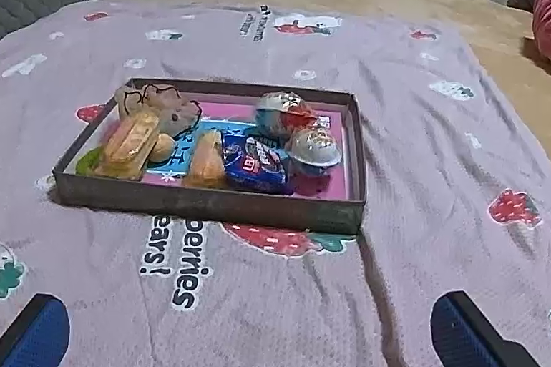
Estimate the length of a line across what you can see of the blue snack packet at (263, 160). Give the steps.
True span ≈ 6.7 cm
Edge pixels: (222, 160), (288, 160)
Span in pixels = 288 - 222 = 66 px
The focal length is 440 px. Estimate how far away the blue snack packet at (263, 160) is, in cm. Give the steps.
Distance = focal length * true span / span in pixels = 440 * 6.7 / 66 = 44.7 cm
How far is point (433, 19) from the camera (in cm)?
107.1
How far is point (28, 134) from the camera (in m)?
0.512
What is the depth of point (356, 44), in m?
0.794
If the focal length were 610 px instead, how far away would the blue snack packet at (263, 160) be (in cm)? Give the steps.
Distance = focal length * true span / span in pixels = 610 * 6.7 / 66 = 61.9 cm
